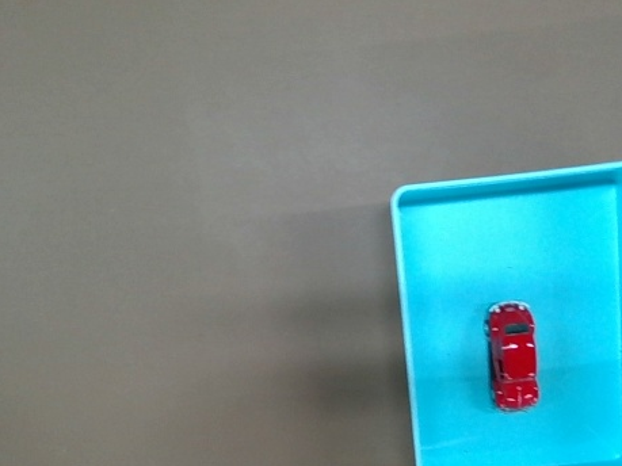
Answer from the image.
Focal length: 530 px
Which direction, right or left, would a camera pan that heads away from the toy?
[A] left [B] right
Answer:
A
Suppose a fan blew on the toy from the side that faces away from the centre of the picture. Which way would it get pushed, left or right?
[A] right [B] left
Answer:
B
